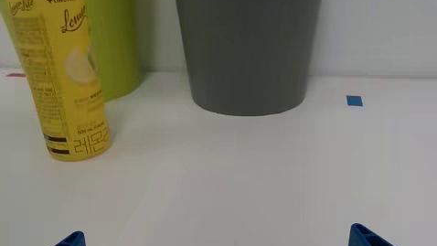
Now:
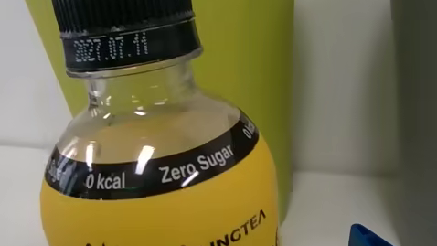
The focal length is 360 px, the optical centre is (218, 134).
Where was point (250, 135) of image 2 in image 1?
out of view
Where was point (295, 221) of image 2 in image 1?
[141, 90]
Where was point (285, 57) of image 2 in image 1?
out of view
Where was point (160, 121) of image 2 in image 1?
out of view
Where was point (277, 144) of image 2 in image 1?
[124, 36]
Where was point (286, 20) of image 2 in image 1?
out of view
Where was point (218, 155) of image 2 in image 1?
out of view
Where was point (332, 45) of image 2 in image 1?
out of view
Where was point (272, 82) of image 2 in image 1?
out of view
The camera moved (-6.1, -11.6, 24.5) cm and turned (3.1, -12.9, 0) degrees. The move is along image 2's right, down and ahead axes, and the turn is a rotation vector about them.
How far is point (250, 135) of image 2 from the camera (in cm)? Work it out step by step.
In image 1: out of view, so can't triangulate
Estimated depth ~ 8.6 cm
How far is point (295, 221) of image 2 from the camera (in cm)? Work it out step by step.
In image 1: (141, 90)
Lens distortion: small
Corrected for the turn = (141, 90) rotated by (-3.1, 12.9, 0) degrees = (223, 110)
Shift in y = 110 - 221 = -111 px
Pixels from centre = 110 - 134 = -24 px
Depth = (focal length * move down - pixels from centre * move ahead) / shift = (360 * (-11.6) - (-24) * 24.5) / (-111) = (-4176 - (-588)) / (-111) = -3588 / (-111) = 32.3 cm
